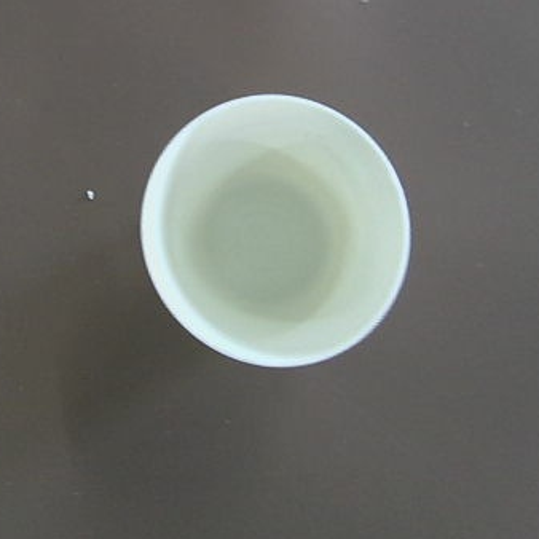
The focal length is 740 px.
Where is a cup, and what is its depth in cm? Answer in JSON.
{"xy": [278, 222], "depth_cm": 29.1}
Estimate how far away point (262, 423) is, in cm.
28.6
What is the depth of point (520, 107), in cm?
29.7
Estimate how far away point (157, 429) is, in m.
0.29
